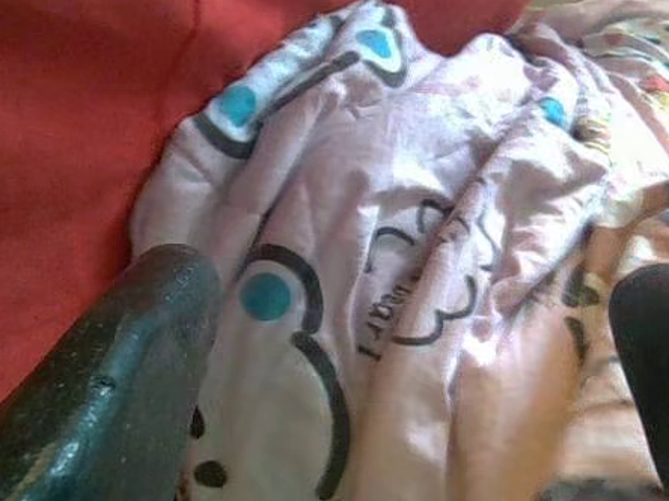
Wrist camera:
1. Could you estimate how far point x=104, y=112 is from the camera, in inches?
Approximately 10.2 in.
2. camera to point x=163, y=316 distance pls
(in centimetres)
Approximately 7.8 cm.
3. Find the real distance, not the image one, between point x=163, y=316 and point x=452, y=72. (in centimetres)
Somewhere around 37.6 cm.
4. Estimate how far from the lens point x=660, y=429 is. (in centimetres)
I'd say 8.4 cm.
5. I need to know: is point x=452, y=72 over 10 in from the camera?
Yes.
